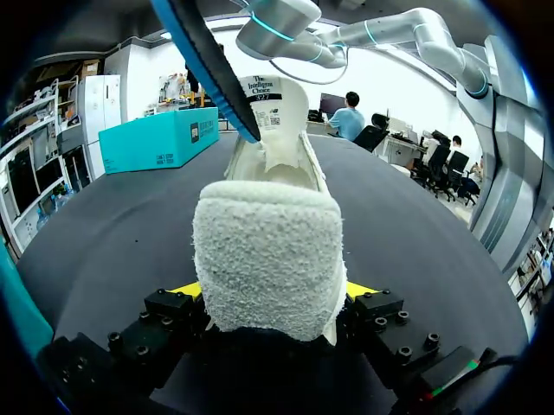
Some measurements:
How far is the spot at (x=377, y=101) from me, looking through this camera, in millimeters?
2545 millimeters
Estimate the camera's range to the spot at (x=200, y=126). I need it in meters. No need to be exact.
0.48 meters
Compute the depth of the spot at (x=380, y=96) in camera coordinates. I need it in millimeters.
2487 millimeters
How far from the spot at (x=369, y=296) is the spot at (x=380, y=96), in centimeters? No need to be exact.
379 centimeters
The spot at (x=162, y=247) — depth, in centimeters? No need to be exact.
17 centimeters
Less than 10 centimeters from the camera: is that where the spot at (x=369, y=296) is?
Yes
